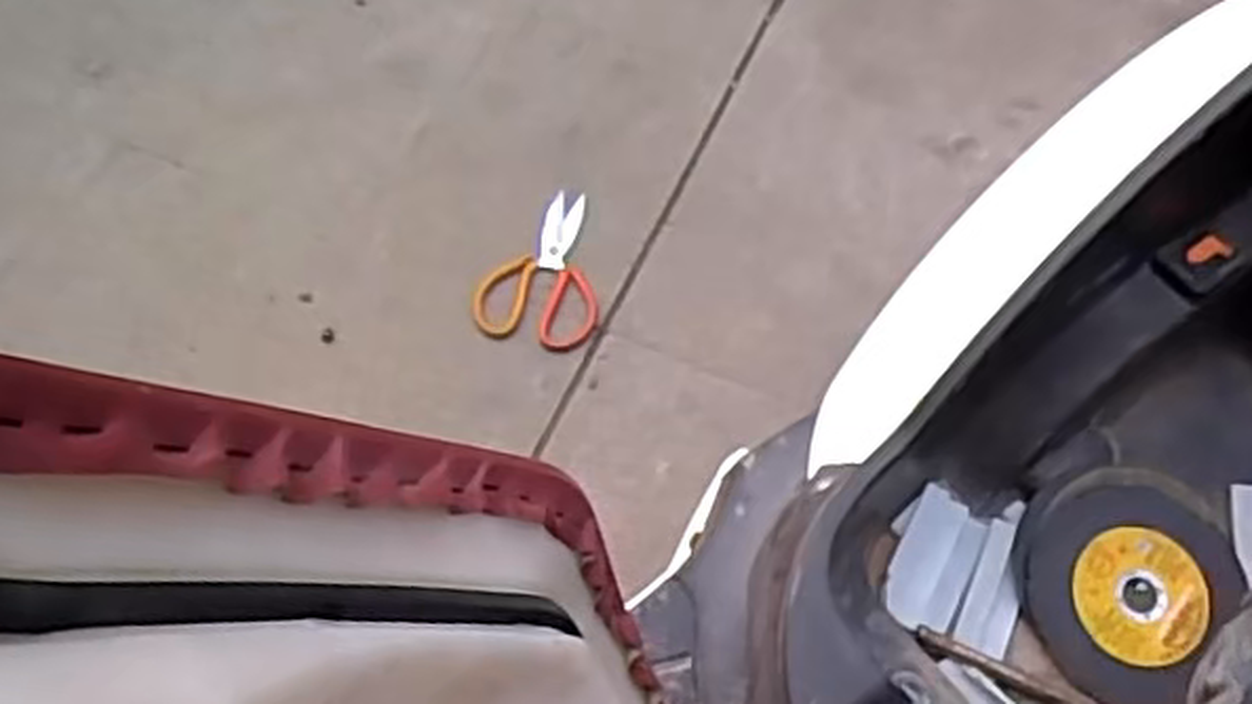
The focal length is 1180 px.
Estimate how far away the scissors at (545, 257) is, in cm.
126.5
